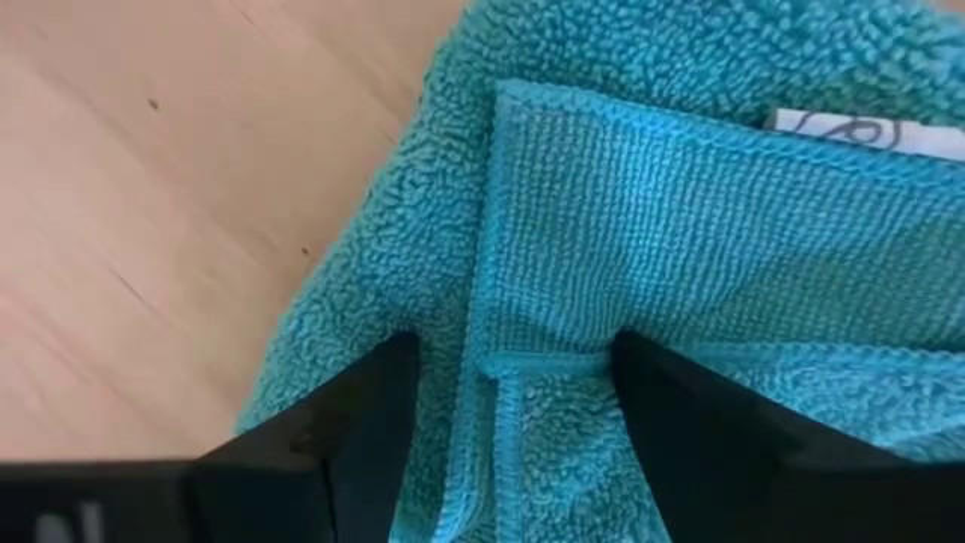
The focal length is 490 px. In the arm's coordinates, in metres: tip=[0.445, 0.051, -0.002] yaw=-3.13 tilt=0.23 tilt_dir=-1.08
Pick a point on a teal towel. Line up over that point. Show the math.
Teal towel: at (718, 59)
Where the gripper would land: (527, 354)
Error right in the picture ~ 0.035 m
Error up in the picture ~ 0.061 m
Picture right, in the arm's axes = (cos(yaw), sin(yaw)) = (cos(-3.13), sin(-3.13)) = (-1.000, -0.012)
Picture up, in the arm's axes = (-sin(yaw), cos(yaw)) = (0.012, -1.000)
Move = error right * picture right + error up * picture up = 0.035 * (-1.000, -0.012) + 0.061 * (0.012, -1.000) = (-0.034, -0.061) m
Goal = tip + move = (0.445, 0.051) + (-0.034, -0.061) = (0.411, -0.010) m
Length of the move = sqrt((-0.034)**2 + (-0.061)**2) = 0.070 m
Lined up to begin with (within 0.02 m)? 0.070 >= 0.02, so no
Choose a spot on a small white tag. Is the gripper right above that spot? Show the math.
Small white tag: at (890, 134)
Where the gripper would land: (527, 354)
Error right in the picture ~ 0.068 m
Error up in the picture ~ 0.046 m
Picture right, in the arm's axes = (cos(yaw), sin(yaw)) = (cos(-3.13), sin(-3.13)) = (-1.000, -0.012)
Picture up, in the arm's axes = (-sin(yaw), cos(yaw)) = (0.012, -1.000)
Move = error right * picture right + error up * picture up = 0.068 * (-1.000, -0.012) + 0.046 * (0.012, -1.000) = (-0.067, -0.047) m
Goal = tip + move = (0.445, 0.051) + (-0.067, -0.047) = (0.378, 0.004) m
Length of the move = sqrt((-0.067)**2 + (-0.047)**2) = 0.082 m
Lined up (within 0.02 m)? 0.082 >= 0.02, so no
